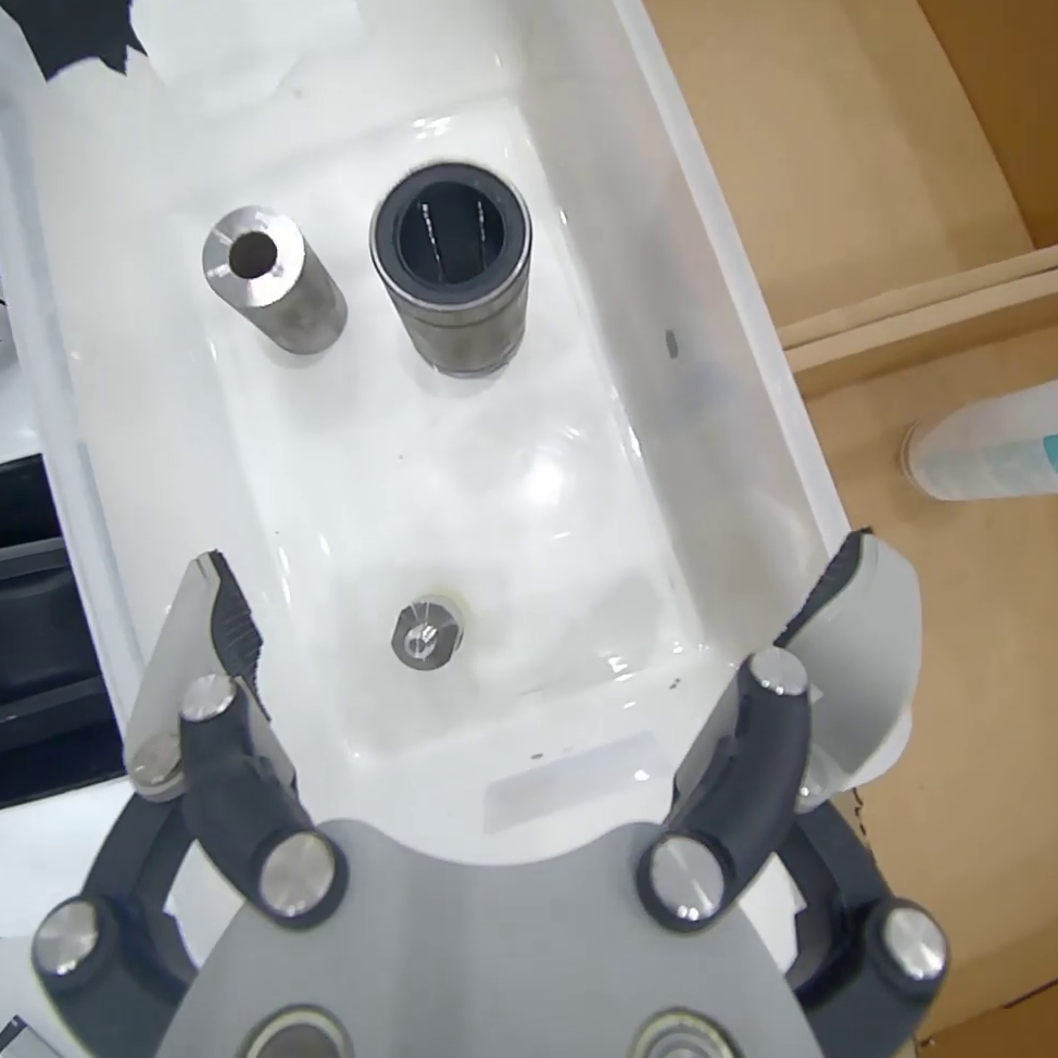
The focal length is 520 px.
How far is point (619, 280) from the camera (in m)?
0.199
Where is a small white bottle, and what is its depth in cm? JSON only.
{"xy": [1053, 444], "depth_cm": 15.4}
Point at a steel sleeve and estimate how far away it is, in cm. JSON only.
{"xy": [272, 285], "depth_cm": 17.8}
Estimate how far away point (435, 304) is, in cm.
16.0
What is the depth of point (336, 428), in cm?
22.7
